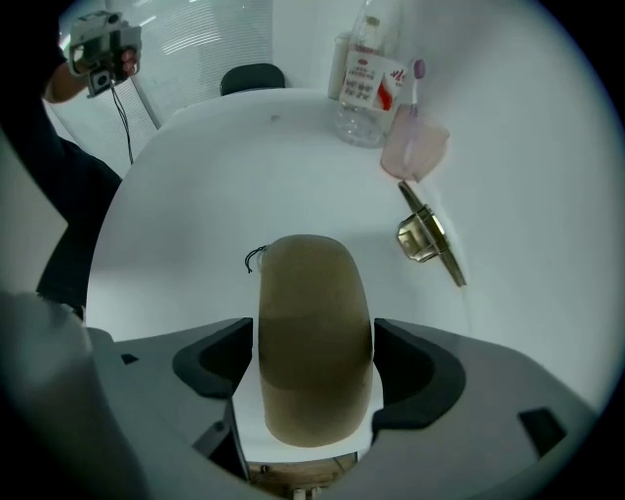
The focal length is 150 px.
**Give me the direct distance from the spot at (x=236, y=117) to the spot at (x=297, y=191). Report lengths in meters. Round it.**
0.44 m

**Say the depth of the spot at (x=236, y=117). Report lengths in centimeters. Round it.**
39 cm

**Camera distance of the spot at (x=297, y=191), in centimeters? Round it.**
30 cm

